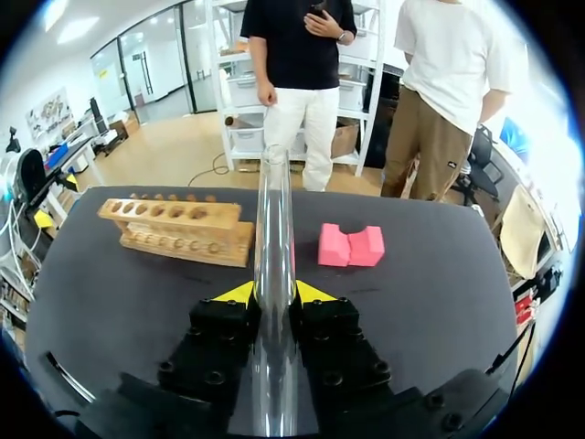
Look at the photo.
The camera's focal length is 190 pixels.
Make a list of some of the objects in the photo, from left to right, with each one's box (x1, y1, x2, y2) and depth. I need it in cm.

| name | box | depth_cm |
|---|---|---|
| wooden test tube rack | [98, 196, 254, 267] | 23.0 |
| cardboard box | [124, 112, 140, 135] | 265.2 |
| white storage bin | [227, 75, 261, 107] | 112.5 |
| white storage bin | [230, 128, 263, 153] | 148.2 |
| pink foam block | [318, 223, 350, 267] | 22.6 |
| cardboard box | [331, 118, 359, 158] | 143.4 |
| white storage bin | [339, 80, 366, 111] | 108.3 |
| pink foam block | [348, 226, 385, 267] | 22.5 |

